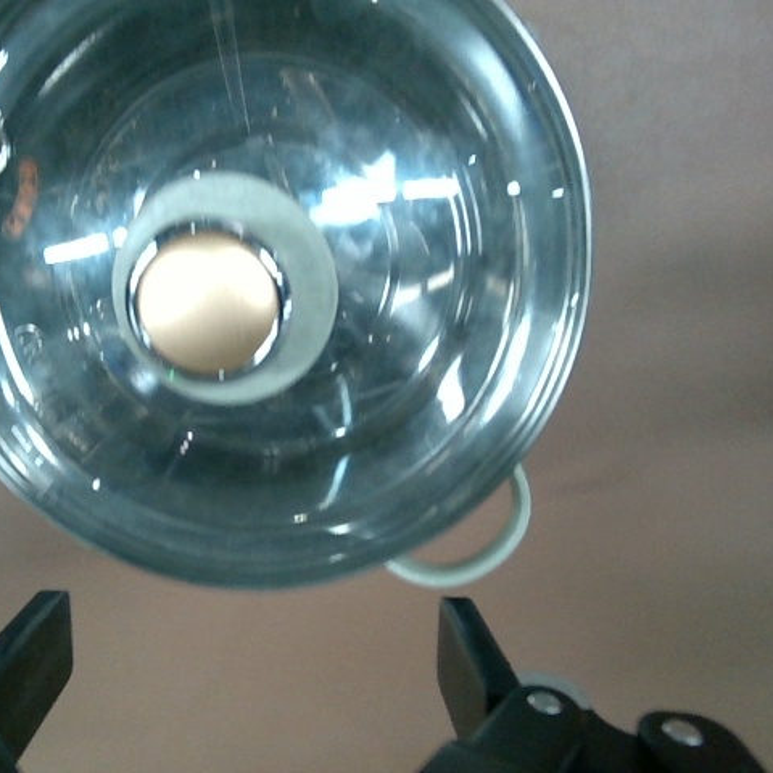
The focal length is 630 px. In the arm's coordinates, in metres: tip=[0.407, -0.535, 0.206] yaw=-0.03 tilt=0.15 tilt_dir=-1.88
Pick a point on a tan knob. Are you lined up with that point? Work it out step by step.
Tan knob: at (205, 290)
Going straight down, the gripper lands at: (278, 499)
Gap right in the picture ≈ -0.013 m
Gap up in the picture ≈ 0.088 m
Picture right, in the arm's axes = (cos(yaw), sin(yaw)) = (cos(-0.03), sin(-0.03)) = (1.000, -0.030)
Picture up, in the arm's axes = (-sin(yaw), cos(yaw)) = (0.030, 1.000)
Move = gap right × picture right + gap up × picture up = -0.013 × (1.000, -0.030) + 0.088 × (0.030, 1.000) = (-0.010, 0.088) m
New position = tip + move = (0.407, -0.535) + (-0.010, 0.088) = (0.397, -0.447) m
Length of the move = √((-0.010)² + 0.088²) = 0.089 m
Lined up (within 0.02 m)? 0.089 ≥ 0.02, so no
